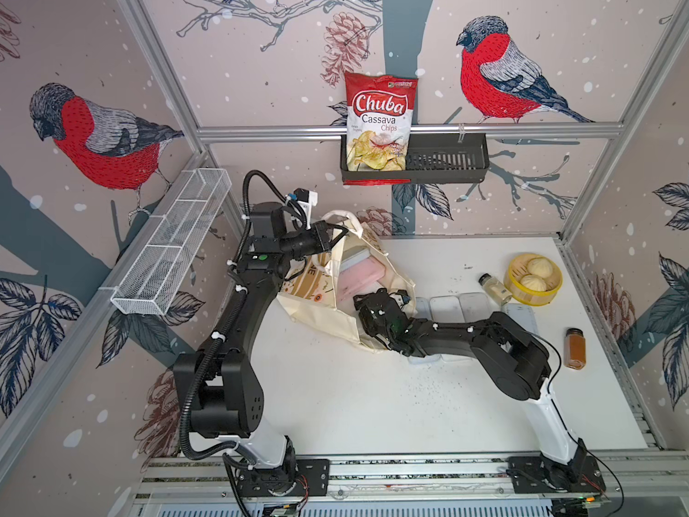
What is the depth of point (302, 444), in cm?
80.3
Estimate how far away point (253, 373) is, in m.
0.475
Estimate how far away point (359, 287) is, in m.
0.970
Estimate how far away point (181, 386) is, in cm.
44.2
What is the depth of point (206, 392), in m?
0.476
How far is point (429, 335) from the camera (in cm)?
68.7
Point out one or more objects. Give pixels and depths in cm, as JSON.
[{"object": "white pencil case in bag", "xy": [368, 414], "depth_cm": 81.2}, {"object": "white wire mesh shelf", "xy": [194, 211], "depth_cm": 87.4}, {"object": "glass spice jar black lid", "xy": [494, 288], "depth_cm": 104.1}]
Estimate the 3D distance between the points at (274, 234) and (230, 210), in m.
0.605
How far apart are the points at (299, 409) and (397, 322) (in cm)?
35.0
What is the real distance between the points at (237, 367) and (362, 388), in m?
0.494
